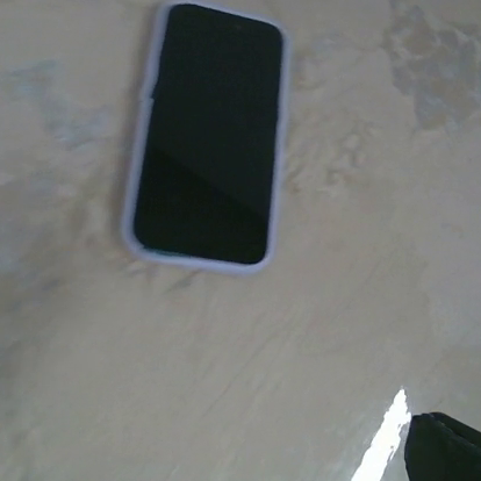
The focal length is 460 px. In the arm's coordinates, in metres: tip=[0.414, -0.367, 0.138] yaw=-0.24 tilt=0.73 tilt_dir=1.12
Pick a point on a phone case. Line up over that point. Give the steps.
Phone case: pixel (160, 23)
Spot straight below the gripper: (151, 419)
Error right in the image ≈ 0.000 m
Error up in the image ≈ 0.214 m
Image right, in the arm's axes = (cos(yaw), sin(yaw)) = (cos(-0.24), sin(-0.24)) = (0.971, -0.238)
Image up, in the arm's axes = (-sin(yaw), cos(yaw)) = (0.238, 0.971)
Move = error right · image right + error up · image up = 0.000 · (0.971, -0.238) + 0.214 · (0.238, 0.971) = (0.051, 0.208) m
New position = tip + move = (0.414, -0.367) + (0.051, 0.208) = (0.465, -0.159) m
Distance to move = √(0.051² + 0.208²) = 0.214 m
Already lined up (within 0.02 m)? 0.214 ≥ 0.02, so no
